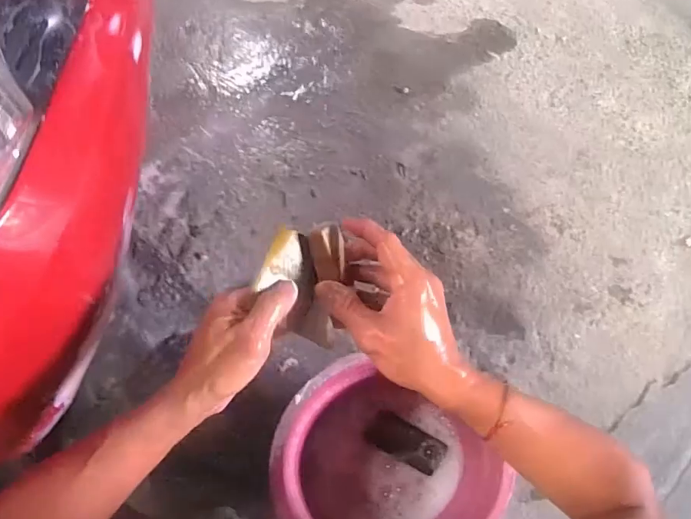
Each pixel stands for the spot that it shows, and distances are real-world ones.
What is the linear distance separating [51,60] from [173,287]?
54.0 centimetres

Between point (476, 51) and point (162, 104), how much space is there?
2.433ft

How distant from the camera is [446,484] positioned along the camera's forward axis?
0.60 m

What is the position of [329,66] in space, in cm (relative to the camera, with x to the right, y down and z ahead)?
(-2.8, -42.1, 97.2)

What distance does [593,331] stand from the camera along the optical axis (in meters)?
0.76

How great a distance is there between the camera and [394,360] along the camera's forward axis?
1.116 feet

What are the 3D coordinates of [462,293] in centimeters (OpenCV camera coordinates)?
(20.2, 5.9, 79.6)

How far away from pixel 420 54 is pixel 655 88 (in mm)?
629

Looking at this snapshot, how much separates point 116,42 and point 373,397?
0.56 m

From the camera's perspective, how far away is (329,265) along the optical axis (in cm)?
37.5

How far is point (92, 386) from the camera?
0.77 m

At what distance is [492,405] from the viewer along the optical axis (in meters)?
0.33

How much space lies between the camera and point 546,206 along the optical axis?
844 mm

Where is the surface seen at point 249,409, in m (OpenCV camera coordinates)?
(-0.153, 0.250, 0.744)

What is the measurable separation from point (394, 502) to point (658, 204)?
2.571 feet

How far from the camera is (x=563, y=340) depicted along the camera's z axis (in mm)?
754

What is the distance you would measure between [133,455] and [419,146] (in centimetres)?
76.2

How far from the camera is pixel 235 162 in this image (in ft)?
2.98
